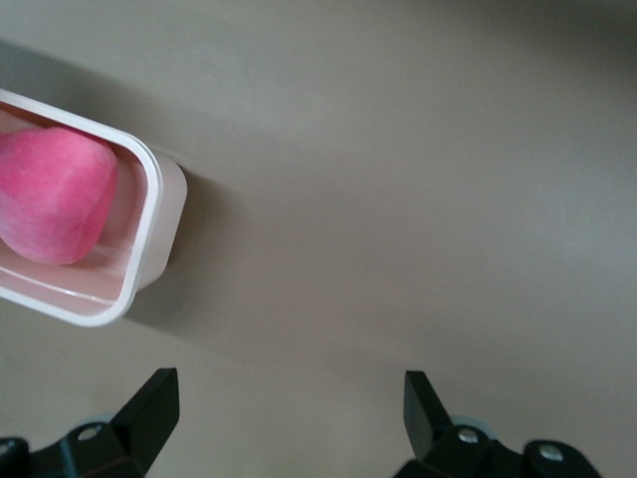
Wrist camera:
Which is farther away in this picture, point (34, 188) or point (193, 283)? Point (193, 283)
900 millimetres: is point (26, 64) farther than that from the camera? No
Say the depth of point (551, 29). Give it in millimetres. A rough figure will do. Roughly 510 millimetres
Camera-to-point (61, 133) range, in millimetres? A rough figure will do. Roughly 492 millimetres
what is distance of point (527, 255) to the camera
Give it in millimetres. A rough figure will do. Roughly 546 millimetres
how about point (450, 28), is it farther than 300 millimetres from the camera Yes
